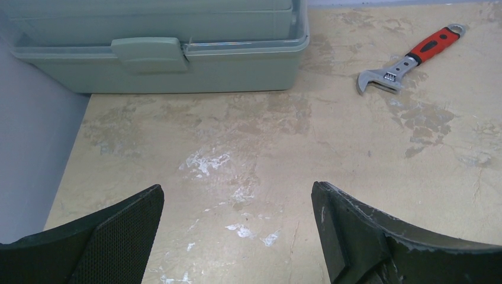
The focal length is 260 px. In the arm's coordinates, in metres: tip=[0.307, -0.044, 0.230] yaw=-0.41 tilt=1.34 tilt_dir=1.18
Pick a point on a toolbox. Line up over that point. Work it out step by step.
Toolbox: pixel (117, 47)
Where the gripper would land: (258, 239)
Error right in the picture ≈ -0.176 m
Error up in the picture ≈ 0.216 m
Picture right, in the arm's axes = (cos(yaw), sin(yaw)) = (cos(-0.41), sin(-0.41)) = (0.917, -0.399)
Picture up, in the arm's axes = (-sin(yaw), cos(yaw)) = (0.399, 0.917)
Move = error right × picture right + error up × picture up = -0.176 × (0.917, -0.399) + 0.216 × (0.399, 0.917) = (-0.075, 0.268) m
New position = tip + move = (0.307, -0.044) + (-0.075, 0.268) = (0.232, 0.224) m
Length of the move = √((-0.075)² + 0.268²) = 0.278 m
Lined up to begin with (within 0.02 m)? 0.278 ≥ 0.02, so no
